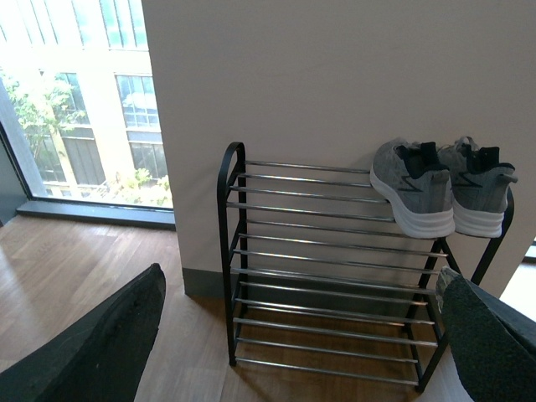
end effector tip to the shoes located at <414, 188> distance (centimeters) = 43.9
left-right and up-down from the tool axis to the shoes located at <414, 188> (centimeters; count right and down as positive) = [20.7, 15.3]
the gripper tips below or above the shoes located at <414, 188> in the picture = below
